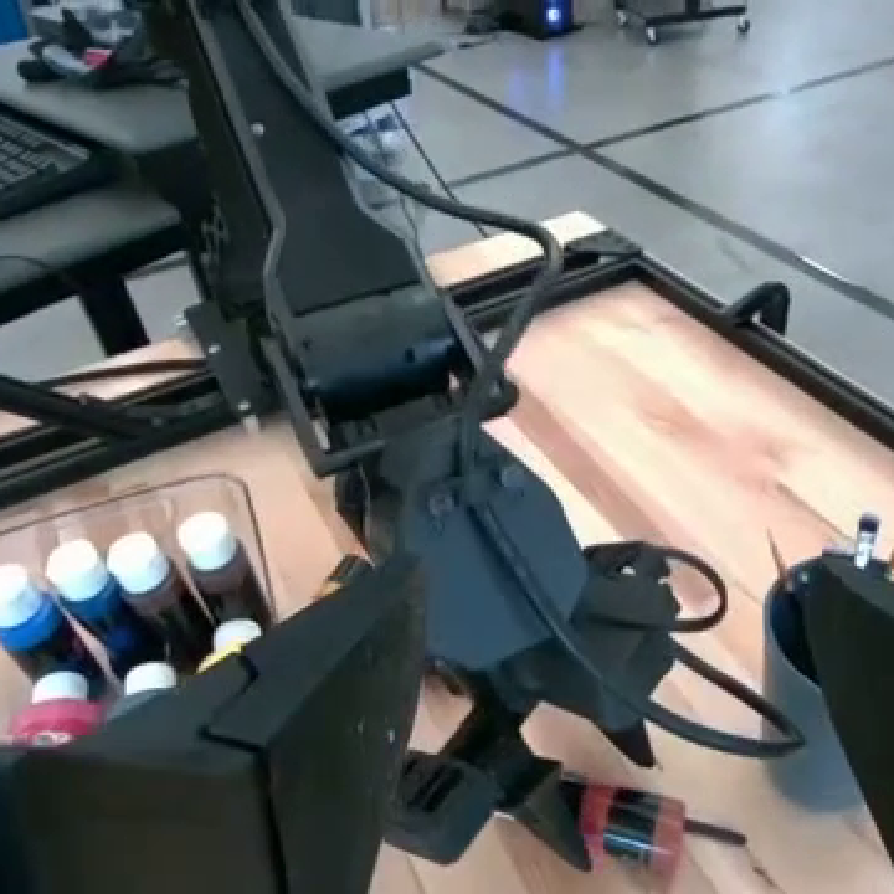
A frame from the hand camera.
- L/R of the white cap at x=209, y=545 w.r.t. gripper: left
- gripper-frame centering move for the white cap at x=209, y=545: left: 199 millimetres, down: 153 millimetres
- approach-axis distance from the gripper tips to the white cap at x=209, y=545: 310 millimetres
